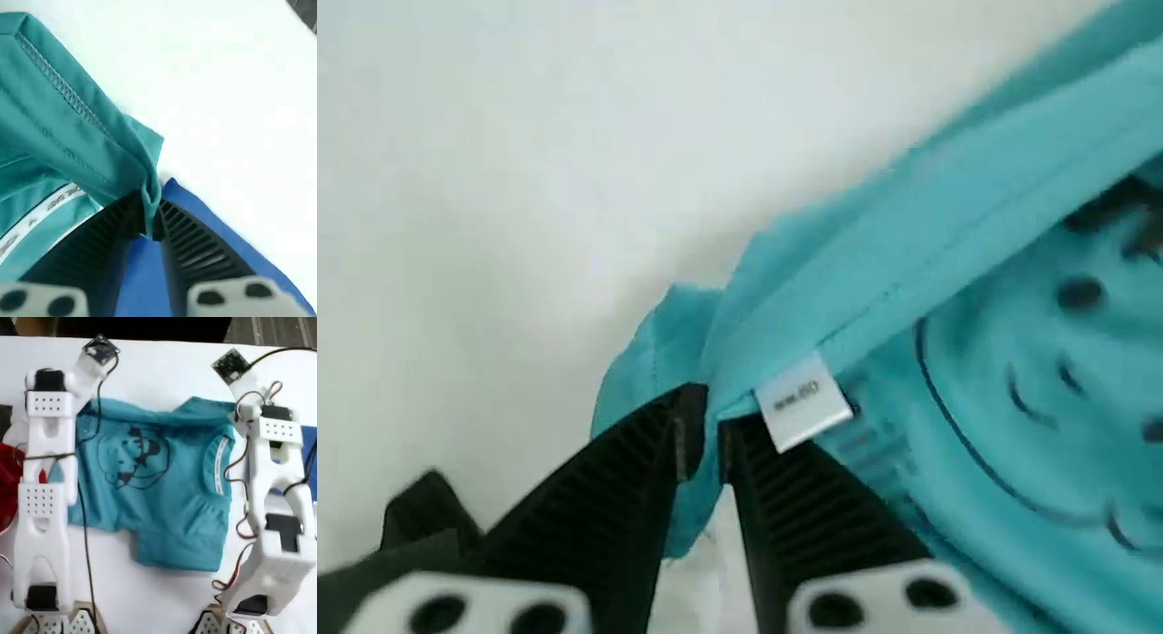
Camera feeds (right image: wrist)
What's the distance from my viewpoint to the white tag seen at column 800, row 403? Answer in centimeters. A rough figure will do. Roughly 11 cm from the viewpoint.
